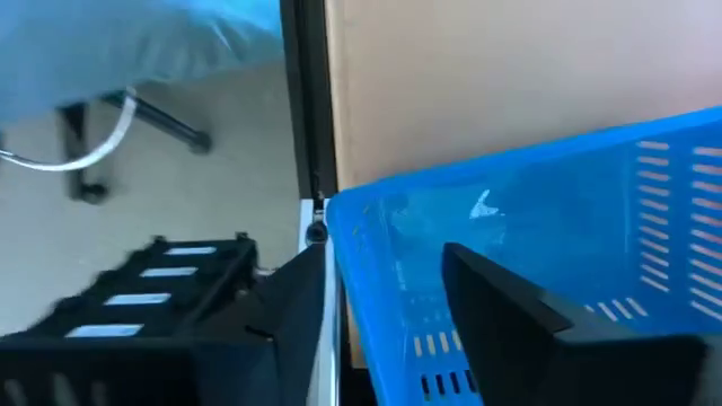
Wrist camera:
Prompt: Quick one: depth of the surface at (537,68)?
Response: I'd estimate 6.4 in.

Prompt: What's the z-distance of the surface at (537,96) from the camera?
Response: About 6.5 in.

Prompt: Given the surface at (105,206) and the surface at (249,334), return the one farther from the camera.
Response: It's the surface at (105,206).

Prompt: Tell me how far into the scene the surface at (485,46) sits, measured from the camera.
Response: Close to 6.3 in.

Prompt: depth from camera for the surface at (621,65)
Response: I'd estimate 6.3 in.

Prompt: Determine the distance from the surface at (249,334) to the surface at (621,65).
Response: Best guess: 7.3 in.

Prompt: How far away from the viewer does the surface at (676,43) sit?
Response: That's 6.1 in.

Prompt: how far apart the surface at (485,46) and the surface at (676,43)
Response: About 3.2 in.

